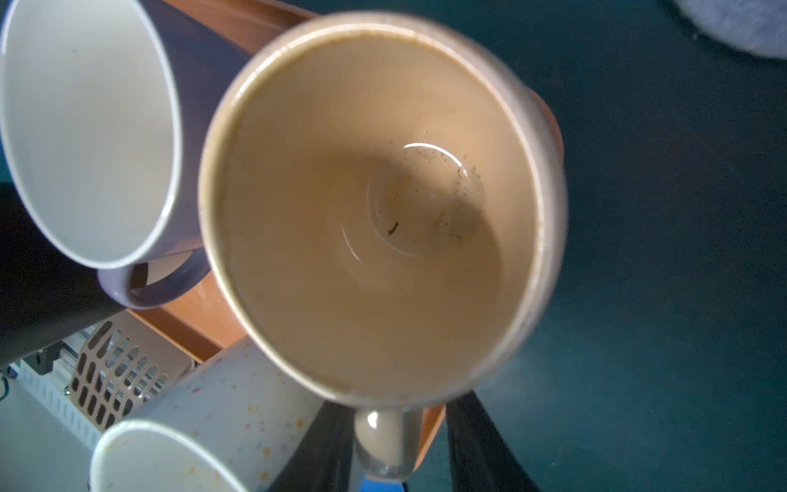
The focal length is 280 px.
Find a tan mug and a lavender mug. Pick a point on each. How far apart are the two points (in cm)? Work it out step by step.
Tan mug: at (383, 207), depth ~ 13.4 cm
Lavender mug: at (116, 74), depth ~ 11.2 cm
Gap across the image ~ 11.9 cm
Depth gap = 13.4 - 11.2 = 2.2 cm
Straight-line distance = sqrt(gap across the image**2 + depth gap**2) = sqrt(11.9**2 + 2.2**2) = 12.1 cm
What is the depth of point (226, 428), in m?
0.083
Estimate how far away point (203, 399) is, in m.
0.089
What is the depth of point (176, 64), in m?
0.074
